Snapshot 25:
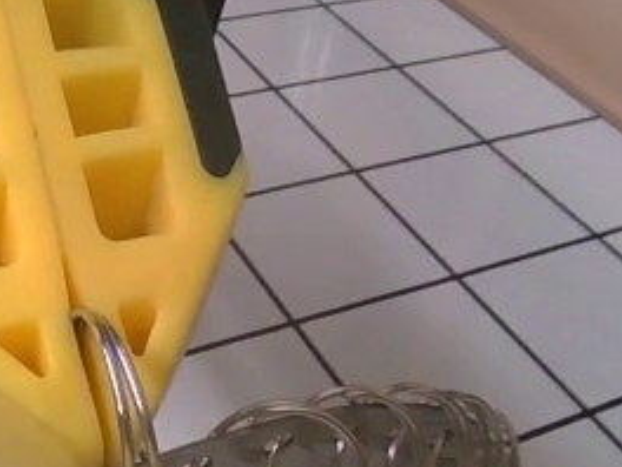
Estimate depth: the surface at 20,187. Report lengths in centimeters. 9.8cm, roughly.
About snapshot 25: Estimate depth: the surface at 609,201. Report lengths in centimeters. The camera is 58.8cm from the surface at 609,201.
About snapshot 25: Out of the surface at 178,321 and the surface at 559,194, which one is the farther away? My answer is the surface at 559,194.
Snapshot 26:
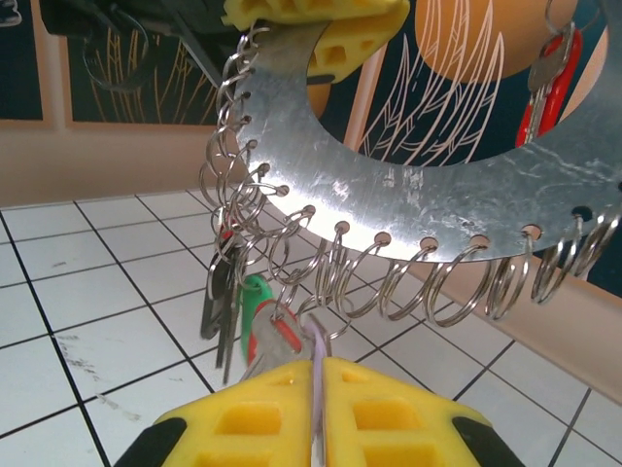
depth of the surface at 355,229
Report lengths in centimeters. Somewhere near 10.1cm.
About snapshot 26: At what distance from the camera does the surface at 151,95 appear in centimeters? Somewhere near 72.4cm.
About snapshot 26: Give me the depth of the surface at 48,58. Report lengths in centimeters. Its depth is about 59.6cm.
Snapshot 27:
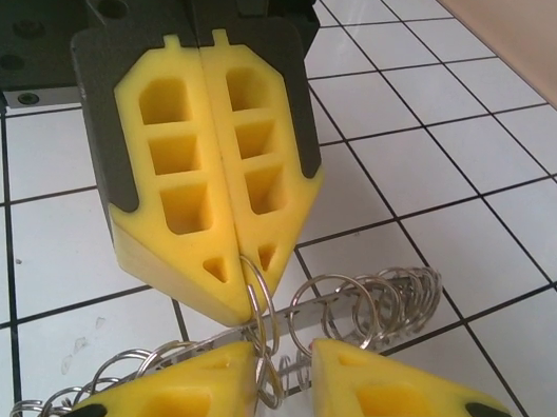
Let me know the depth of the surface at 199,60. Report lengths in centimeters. 9.2cm or so.
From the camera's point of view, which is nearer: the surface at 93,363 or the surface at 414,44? The surface at 93,363 is nearer the lens.
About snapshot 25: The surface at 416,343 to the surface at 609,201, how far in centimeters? Best guess: 19.3cm.
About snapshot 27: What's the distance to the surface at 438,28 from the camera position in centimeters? I'd say 59.3cm.
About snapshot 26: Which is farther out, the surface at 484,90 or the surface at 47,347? The surface at 484,90 is more distant.
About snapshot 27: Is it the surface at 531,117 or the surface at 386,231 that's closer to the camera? Closer: the surface at 386,231
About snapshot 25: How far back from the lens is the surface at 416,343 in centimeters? 46.0cm.
